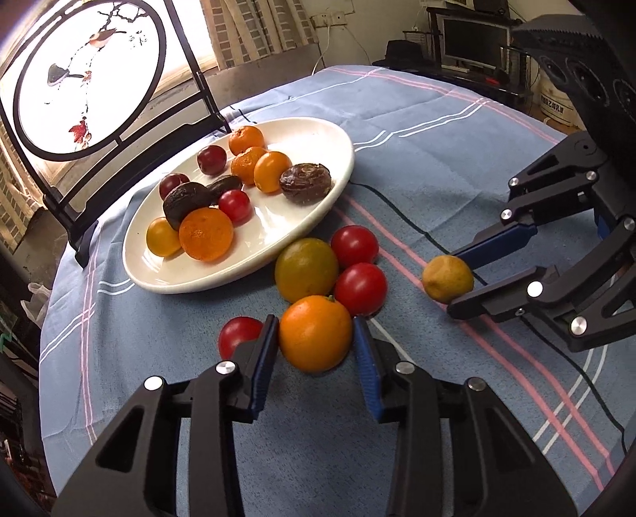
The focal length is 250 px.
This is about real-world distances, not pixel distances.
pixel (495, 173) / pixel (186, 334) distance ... 32 cm.
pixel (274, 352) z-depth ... 10 cm.
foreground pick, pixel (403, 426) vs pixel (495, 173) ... Pixel (403, 426).
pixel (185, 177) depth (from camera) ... 25 cm.
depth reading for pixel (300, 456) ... 10 cm.
